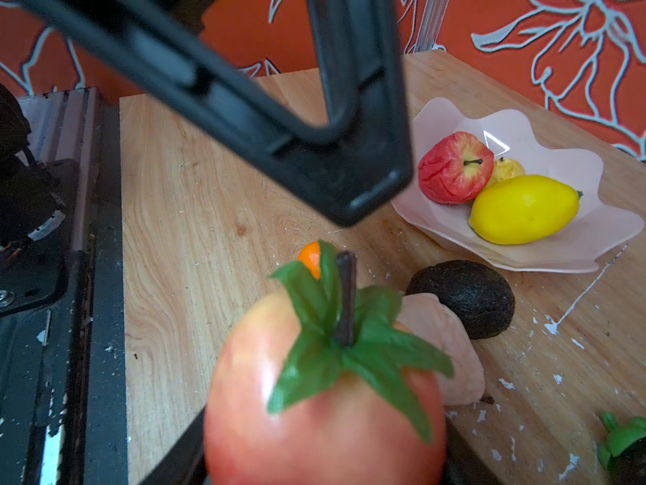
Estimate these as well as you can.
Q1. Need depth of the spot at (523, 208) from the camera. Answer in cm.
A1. 25.2 cm

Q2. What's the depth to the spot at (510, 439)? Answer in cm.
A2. 20.0 cm

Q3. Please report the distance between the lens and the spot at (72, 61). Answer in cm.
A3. 45.6 cm

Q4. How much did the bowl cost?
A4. I can't tell the bowl's price from a photo.

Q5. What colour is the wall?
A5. Orange-red with white line patterns

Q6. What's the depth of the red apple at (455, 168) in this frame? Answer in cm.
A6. 28.7 cm

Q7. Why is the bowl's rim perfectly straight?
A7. It isn't; the bowl's rim is wavy.

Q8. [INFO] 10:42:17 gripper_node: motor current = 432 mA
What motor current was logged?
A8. 432 mA

